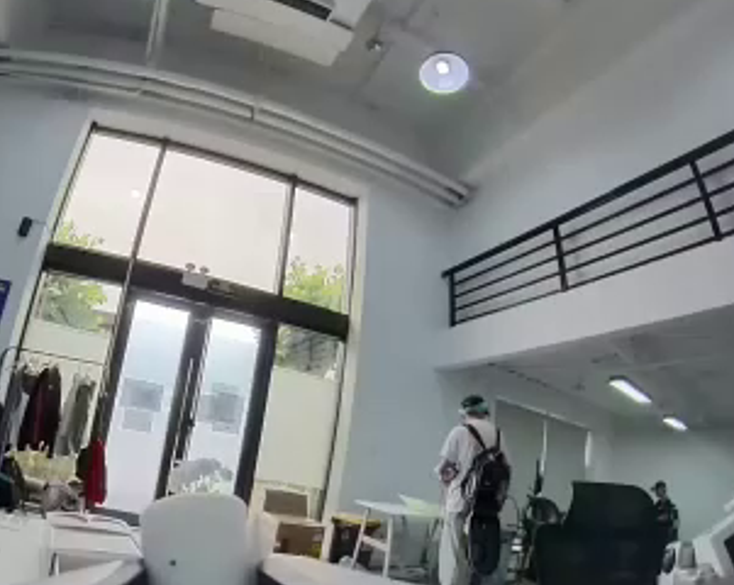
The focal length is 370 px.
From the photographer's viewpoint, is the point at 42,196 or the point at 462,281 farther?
the point at 462,281

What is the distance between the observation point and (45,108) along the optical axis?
10.173 ft

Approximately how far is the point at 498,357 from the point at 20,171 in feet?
18.875

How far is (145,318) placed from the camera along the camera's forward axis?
11.132 ft

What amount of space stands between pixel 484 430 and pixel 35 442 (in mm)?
3641

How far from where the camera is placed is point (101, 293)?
315.5 centimetres

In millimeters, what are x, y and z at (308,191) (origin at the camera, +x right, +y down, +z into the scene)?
(-745, -1414, 5248)

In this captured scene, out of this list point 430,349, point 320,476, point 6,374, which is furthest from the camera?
point 430,349

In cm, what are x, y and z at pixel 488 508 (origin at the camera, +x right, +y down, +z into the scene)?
(106.8, 158.6, 273.6)

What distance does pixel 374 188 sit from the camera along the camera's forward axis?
553.8cm

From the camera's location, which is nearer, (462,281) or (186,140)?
(186,140)

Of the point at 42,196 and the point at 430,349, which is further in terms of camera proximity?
the point at 430,349

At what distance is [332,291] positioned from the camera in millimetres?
4923

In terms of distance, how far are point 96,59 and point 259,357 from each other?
12.779ft

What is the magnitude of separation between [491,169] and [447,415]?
3.528 metres

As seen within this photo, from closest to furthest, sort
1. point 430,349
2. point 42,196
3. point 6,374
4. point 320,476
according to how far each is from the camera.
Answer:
point 6,374 → point 42,196 → point 320,476 → point 430,349

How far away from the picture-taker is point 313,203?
5.222 meters

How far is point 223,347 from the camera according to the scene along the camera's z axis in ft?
12.587

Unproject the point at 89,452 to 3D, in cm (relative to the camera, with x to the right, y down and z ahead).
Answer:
(-224.7, 129.4, 224.7)

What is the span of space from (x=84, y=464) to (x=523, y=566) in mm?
5586

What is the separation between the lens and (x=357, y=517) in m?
3.452

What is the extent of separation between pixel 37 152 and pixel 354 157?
390.0 centimetres

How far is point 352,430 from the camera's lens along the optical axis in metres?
4.092
